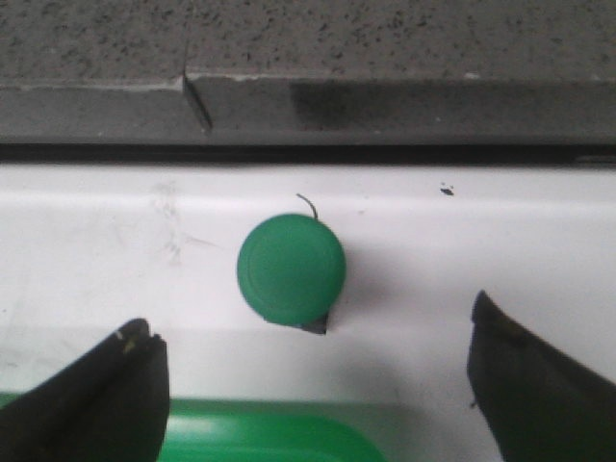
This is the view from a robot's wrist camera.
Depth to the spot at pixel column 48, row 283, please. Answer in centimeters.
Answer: Its depth is about 24.1 cm.
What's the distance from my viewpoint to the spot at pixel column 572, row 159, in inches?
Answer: It's roughly 9.8 in from the lens.
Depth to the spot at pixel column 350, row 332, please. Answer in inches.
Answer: About 8.8 in from the camera.
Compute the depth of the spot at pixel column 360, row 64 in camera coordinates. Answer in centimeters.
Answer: The spot at pixel column 360, row 64 sits about 16.1 cm away.
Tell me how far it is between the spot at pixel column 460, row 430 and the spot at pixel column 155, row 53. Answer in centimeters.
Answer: My estimate is 19.9 cm.
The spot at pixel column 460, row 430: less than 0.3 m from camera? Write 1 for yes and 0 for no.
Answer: 1
